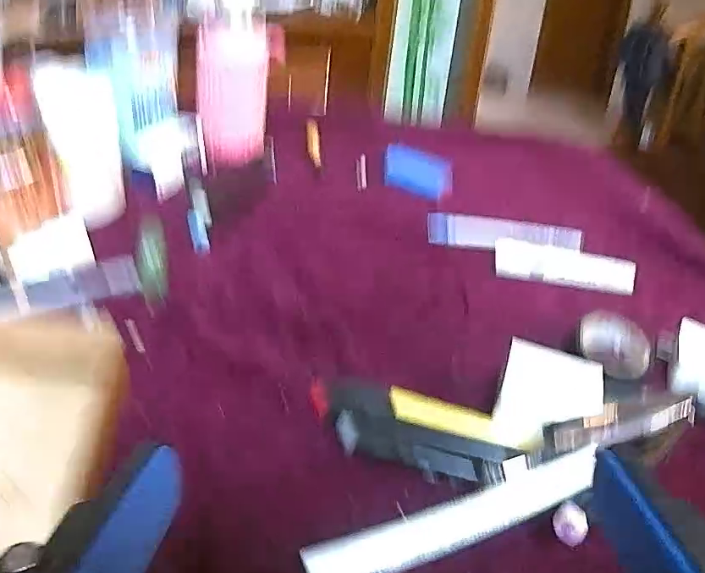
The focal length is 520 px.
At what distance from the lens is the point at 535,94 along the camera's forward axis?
4.411 meters

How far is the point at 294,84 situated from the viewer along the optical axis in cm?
119.9

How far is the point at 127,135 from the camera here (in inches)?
18.33

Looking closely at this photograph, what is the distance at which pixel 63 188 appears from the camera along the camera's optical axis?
1.247 feet

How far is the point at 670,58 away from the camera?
251.6 centimetres

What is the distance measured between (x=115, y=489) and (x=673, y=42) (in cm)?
344.2

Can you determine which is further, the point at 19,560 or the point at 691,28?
the point at 691,28

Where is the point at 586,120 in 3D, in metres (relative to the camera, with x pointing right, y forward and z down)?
(1.979, 3.963, -1.429)

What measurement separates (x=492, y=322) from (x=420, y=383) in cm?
8.6

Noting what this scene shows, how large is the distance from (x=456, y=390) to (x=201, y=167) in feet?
1.184

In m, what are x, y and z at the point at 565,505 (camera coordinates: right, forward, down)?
(0.101, 0.218, 0.105)

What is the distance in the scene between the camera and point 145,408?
0.265 m

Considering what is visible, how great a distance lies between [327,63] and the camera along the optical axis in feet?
3.901

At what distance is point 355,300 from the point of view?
36.6 centimetres

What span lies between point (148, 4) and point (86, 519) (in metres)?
0.496

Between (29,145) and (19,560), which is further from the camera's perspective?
(29,145)

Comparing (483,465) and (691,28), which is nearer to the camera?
(483,465)

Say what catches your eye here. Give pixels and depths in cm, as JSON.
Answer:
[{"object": "long flat pale box", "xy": [448, 531], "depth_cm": 20.7}]
